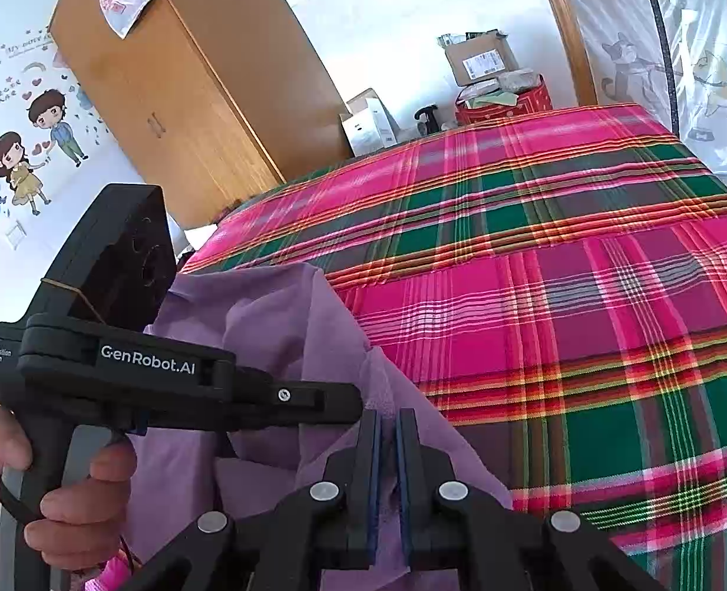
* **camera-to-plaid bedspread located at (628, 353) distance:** 6.0 in
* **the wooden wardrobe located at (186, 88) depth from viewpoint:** 38.9 in
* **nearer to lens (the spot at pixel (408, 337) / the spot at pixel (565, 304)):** The spot at pixel (565, 304)
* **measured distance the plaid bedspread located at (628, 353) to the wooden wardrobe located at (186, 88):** 53.3 in
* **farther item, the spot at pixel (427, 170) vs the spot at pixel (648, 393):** The spot at pixel (427, 170)
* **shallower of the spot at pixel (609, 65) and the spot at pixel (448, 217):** The spot at pixel (448, 217)
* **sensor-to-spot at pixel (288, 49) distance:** 46.1 in
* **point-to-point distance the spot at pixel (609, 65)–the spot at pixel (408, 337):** 61.7 in
